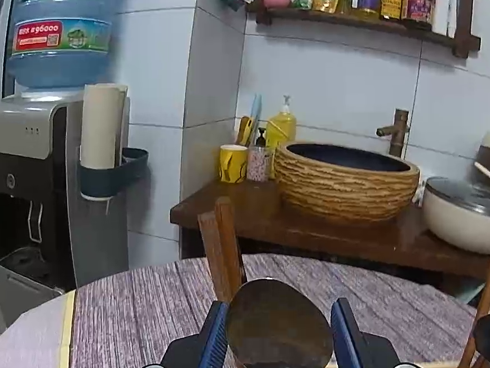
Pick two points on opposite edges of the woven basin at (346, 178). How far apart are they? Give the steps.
Real span ≈ 35.3 cm
Edge pixels: (271, 171), (413, 199)
Span in the image = sqrt((413 - 271)^2 + (199 - 171)^2) = 145 px
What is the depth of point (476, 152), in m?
1.03
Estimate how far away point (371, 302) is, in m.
0.51
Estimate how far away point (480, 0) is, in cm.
85.2
